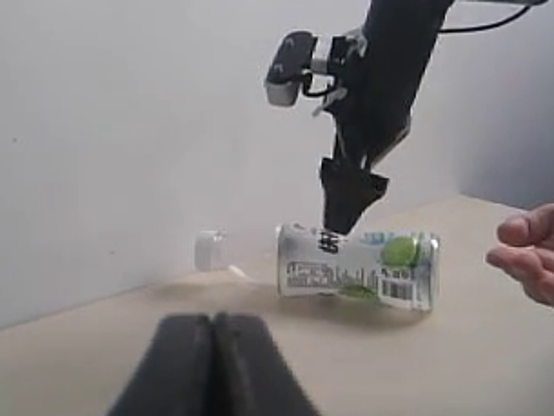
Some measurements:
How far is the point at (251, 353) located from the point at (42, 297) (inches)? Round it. About 28 in
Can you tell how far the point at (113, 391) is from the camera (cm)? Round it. About 67 cm
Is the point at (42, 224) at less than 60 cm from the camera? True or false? False
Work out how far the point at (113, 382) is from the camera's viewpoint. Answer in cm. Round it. About 69 cm
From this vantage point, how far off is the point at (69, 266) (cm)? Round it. About 80 cm
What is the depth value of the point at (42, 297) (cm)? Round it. About 79 cm
